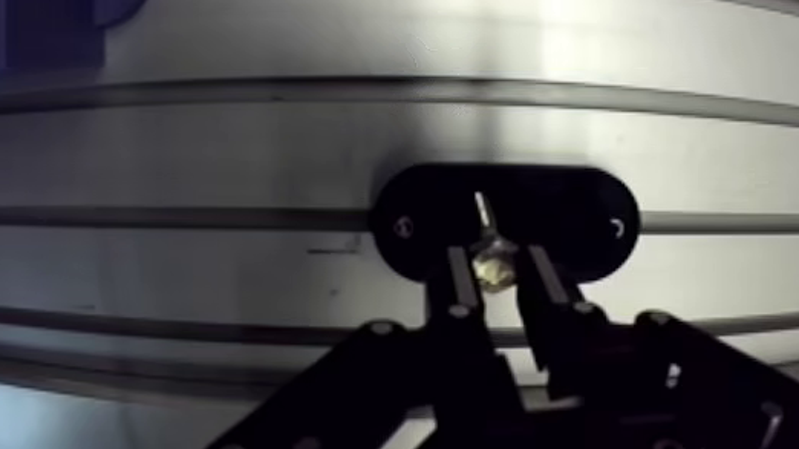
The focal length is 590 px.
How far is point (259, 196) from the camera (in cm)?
22.2
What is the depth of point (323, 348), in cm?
24.0
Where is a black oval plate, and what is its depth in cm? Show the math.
Pixel: (582, 215)
Edge pixels: (368, 221), (640, 224)
Apparent size = √((640 - 368)² + (224 - 221)²) = 272 px
Physical size ≈ 10.6 cm
Distance from the camera = focal length × physical size / apparent size = 590 × 10.6 / 272 = 23.0 cm
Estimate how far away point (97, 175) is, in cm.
22.0
